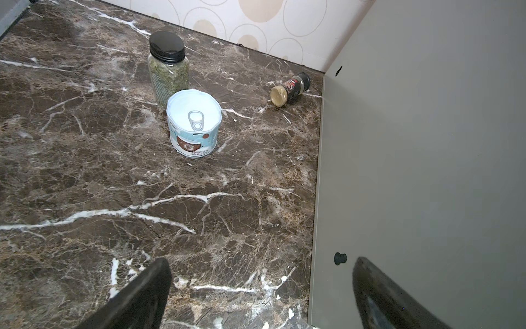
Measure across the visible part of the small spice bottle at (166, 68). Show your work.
True span ~ 5.5 cm
Edges: (149, 72), (189, 63)
Span in the image = sqrt((189 - 149)**2 + (72 - 63)**2) = 41 px
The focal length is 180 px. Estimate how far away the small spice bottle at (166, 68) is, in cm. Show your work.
Distance = focal length * true span / span in the image = 180 * 5.5 / 41 = 24.1 cm
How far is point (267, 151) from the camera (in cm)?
35.1
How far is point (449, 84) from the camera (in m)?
0.175
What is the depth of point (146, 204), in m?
0.248
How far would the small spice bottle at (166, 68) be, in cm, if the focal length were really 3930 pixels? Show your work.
Distance = focal length * true span / span in the image = 3930 * 5.5 / 41 = 527.2 cm
